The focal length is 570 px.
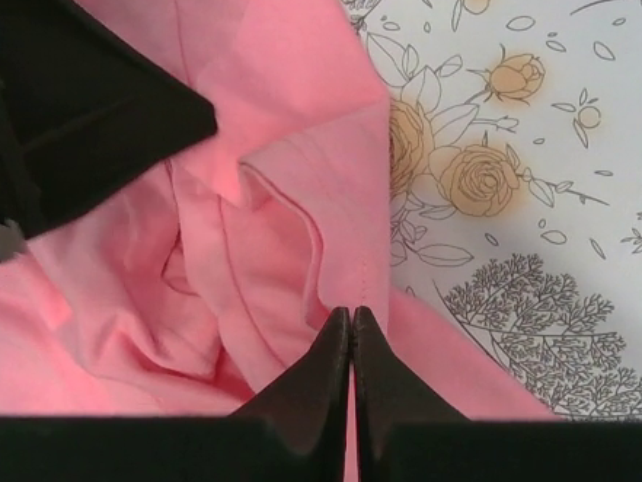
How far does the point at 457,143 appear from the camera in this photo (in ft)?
0.696

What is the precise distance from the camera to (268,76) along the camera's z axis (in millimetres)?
233

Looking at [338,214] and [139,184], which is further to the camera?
[139,184]

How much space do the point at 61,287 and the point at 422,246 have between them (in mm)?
132

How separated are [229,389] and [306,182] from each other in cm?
8.6

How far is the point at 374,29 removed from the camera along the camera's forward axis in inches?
8.78

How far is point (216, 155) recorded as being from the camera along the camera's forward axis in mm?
230

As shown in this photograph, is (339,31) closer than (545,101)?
No

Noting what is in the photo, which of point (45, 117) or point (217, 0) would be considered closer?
point (45, 117)

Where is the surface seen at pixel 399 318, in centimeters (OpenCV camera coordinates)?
(3.0, 2.9, 21.4)

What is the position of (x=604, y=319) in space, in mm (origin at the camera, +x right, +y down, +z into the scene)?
(100, 28, 195)

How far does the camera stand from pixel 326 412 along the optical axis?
0.266ft

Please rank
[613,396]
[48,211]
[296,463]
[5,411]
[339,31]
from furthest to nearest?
[5,411]
[339,31]
[613,396]
[48,211]
[296,463]

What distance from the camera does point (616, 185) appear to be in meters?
0.194

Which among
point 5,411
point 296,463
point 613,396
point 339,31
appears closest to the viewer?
point 296,463

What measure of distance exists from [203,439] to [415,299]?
0.618ft

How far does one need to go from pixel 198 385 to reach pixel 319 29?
0.476 ft

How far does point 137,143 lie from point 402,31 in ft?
0.356

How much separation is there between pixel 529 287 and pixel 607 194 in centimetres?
4.3

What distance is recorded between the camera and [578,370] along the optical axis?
19.8 centimetres

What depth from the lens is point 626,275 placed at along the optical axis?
192 mm

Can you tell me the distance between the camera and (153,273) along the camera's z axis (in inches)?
9.22

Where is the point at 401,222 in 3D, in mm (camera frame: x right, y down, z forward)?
(31, -7, 220)
